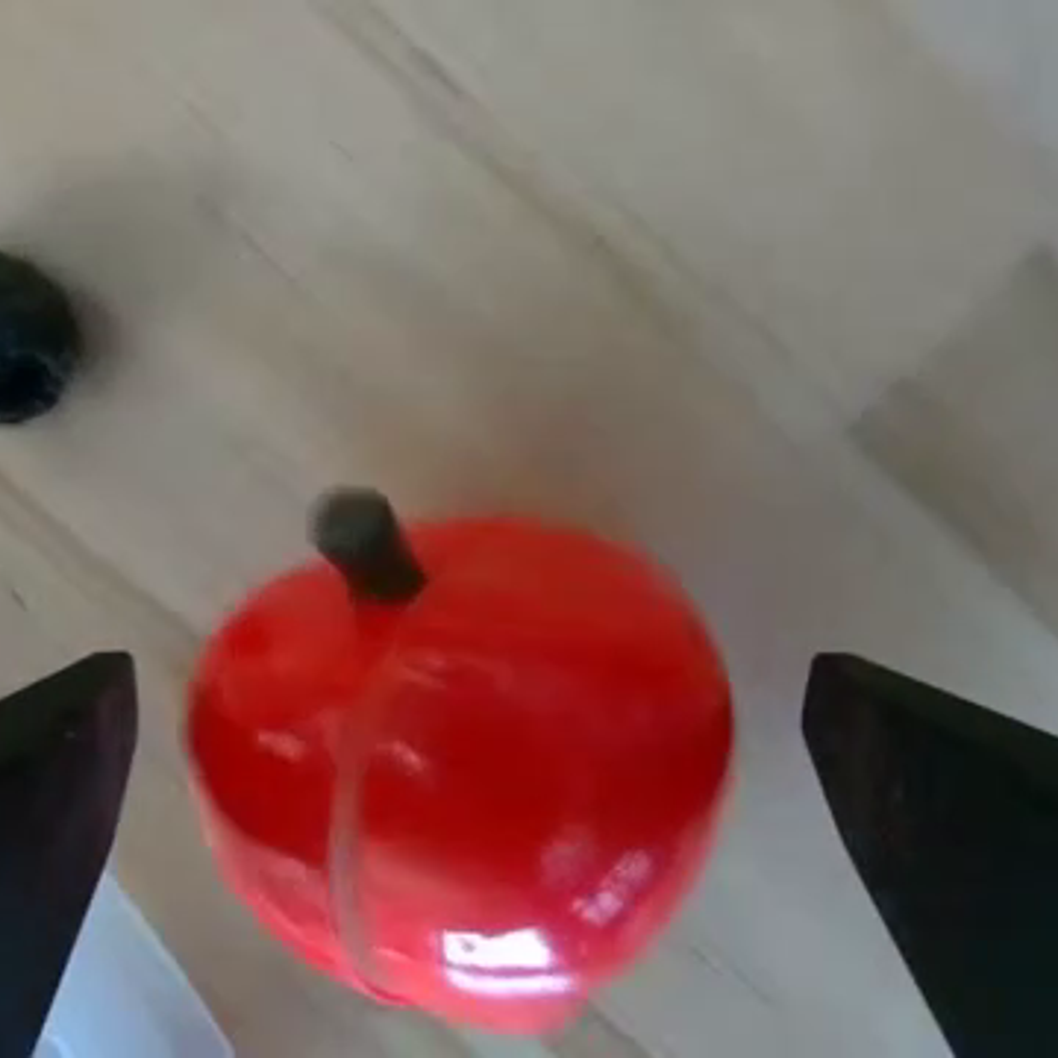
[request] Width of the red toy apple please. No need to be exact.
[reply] 5 centimetres
